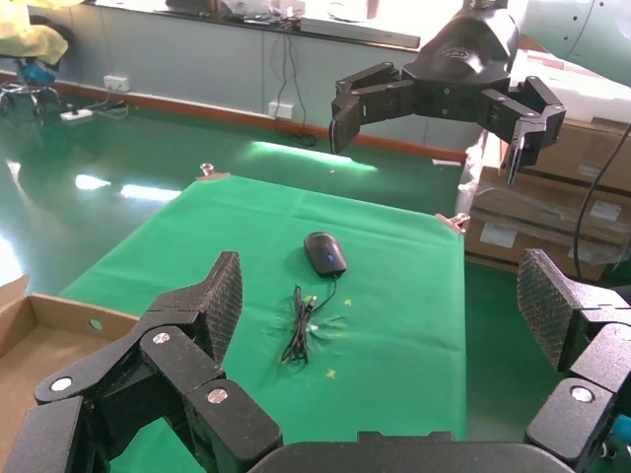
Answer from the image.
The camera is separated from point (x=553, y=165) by 1.8 meters.
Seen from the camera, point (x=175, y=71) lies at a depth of 3.8 meters.
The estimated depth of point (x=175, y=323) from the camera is 0.1 meters.
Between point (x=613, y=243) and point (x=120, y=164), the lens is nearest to point (x=613, y=243).
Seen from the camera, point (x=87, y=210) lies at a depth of 2.6 meters.
